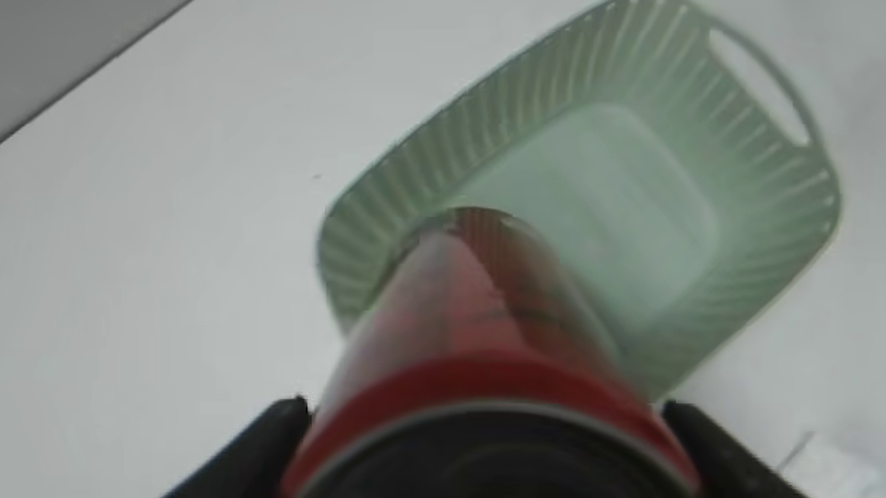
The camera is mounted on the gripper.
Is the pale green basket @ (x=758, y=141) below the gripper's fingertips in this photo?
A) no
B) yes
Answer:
A
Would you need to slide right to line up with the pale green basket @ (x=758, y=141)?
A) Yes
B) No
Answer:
A
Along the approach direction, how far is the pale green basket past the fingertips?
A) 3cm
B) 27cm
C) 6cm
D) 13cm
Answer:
B
